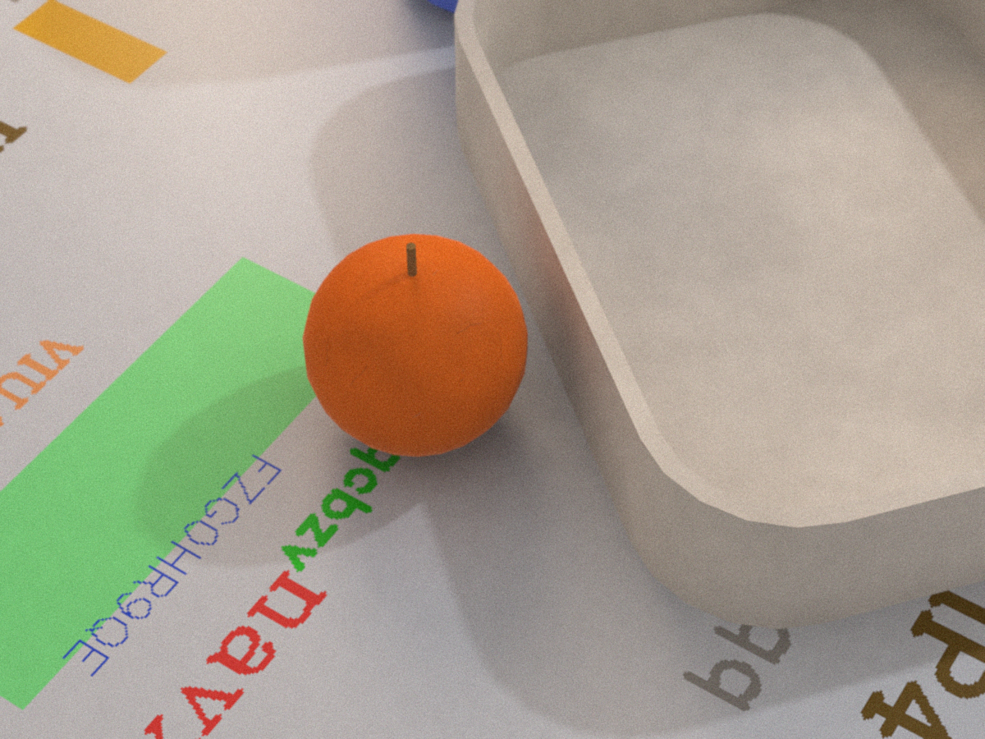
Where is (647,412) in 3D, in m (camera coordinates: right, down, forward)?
(0.039, 0.011, 0.478)

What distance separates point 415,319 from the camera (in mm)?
486

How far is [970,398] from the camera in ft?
1.757

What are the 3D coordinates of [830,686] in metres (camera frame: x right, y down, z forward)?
(0.086, 0.080, 0.478)

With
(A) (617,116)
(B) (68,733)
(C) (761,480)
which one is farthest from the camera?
(A) (617,116)

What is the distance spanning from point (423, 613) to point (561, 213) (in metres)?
0.151

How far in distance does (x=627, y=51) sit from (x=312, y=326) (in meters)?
0.189

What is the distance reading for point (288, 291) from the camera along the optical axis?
56.7 centimetres

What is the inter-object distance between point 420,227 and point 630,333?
79mm

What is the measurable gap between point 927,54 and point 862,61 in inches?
0.90

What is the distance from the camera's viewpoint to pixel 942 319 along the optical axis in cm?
55.5

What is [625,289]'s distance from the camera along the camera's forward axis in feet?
1.848

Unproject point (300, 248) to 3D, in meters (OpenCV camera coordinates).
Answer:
(-0.059, -0.037, 0.579)

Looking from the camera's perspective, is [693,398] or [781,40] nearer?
[693,398]

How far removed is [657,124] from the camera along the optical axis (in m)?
0.611

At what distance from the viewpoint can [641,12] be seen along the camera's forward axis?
2.079ft

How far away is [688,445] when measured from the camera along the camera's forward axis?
0.524m

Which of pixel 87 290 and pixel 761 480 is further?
pixel 87 290

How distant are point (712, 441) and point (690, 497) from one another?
0.215 ft

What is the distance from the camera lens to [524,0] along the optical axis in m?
0.613

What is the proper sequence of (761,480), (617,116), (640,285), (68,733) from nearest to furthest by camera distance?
(68,733)
(761,480)
(640,285)
(617,116)

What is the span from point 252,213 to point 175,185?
0.093 feet
